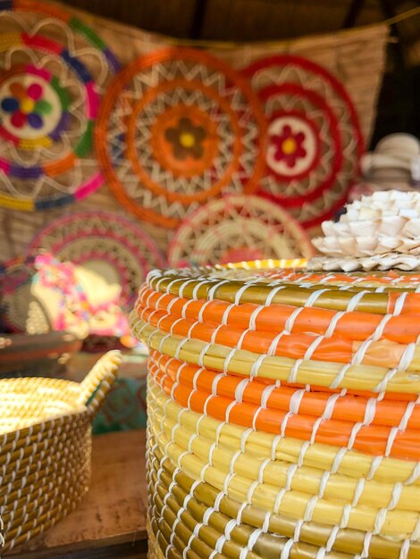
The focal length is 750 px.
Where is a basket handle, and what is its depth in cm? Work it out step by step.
Position in the image: (99, 381)
Edges: (86, 406), (115, 350)
Apparent size = √((115 − 86)² + (406 − 350)²) = 63 px
Actual size ≈ 8.4 cm
Distance from the camera = focal length × actual size / apparent size = 750 × 8.4 / 63 = 100.0 cm
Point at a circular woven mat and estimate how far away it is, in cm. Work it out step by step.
Position in the image: (180, 134)
Edges: (119, 200), (235, 73)
Apparent size = √((235 − 119)² + (200 − 73)²) = 172 px
Actual size ≈ 38.1 cm
Distance from the camera = focal length × actual size / apparent size = 750 × 38.1 / 172 = 166.1 cm
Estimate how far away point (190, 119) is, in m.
1.67
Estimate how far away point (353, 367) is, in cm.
74.2
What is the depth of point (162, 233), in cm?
165.0
